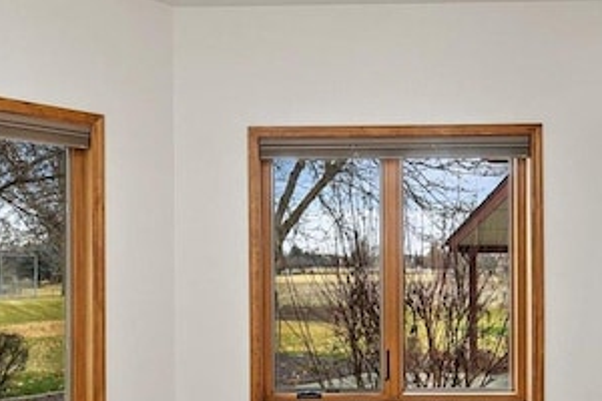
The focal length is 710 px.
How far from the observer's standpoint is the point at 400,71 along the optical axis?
156 inches

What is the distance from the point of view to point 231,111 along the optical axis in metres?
3.98

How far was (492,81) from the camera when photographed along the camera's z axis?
3950 millimetres

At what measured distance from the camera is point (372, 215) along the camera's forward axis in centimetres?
402

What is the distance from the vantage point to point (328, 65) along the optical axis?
398 centimetres

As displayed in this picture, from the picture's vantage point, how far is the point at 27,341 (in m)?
3.45

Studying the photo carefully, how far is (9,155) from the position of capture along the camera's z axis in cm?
343

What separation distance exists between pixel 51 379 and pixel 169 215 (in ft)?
3.49

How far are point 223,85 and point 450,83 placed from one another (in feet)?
4.07

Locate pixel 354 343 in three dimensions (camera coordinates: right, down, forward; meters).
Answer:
(0.30, 0.81, 3.99)

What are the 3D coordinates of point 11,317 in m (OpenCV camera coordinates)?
(-1.41, 0.57, 3.40)

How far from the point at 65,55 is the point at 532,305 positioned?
9.07 feet

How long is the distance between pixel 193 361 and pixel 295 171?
1.21 metres

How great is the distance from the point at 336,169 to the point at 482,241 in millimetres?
915

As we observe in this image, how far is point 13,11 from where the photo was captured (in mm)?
3385

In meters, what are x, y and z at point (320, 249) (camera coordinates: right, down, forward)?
(0.11, 0.28, 4.02)

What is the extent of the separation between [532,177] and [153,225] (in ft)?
6.81

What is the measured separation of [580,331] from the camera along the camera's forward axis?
3856 millimetres
